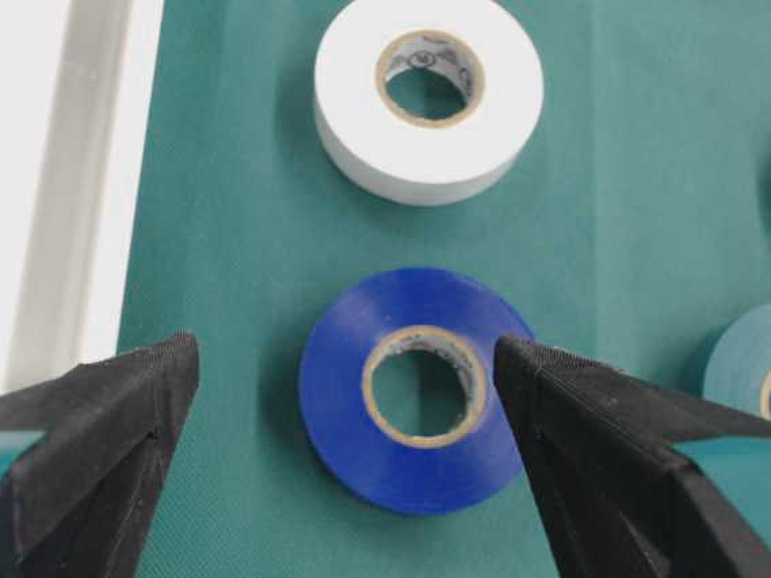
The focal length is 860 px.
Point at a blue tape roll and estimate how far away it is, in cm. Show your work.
Position in the image: (435, 310)
Endpoints: (403, 511), (422, 269)
Span in pixels = √((422 − 403)² + (511 − 269)²) = 243 px
True span ≈ 7.4 cm
Depth = focal length × true span / span in pixels = 860 × 7.4 / 243 = 26.2 cm
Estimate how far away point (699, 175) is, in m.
0.302
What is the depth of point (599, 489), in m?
0.118
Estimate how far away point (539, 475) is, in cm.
14.4
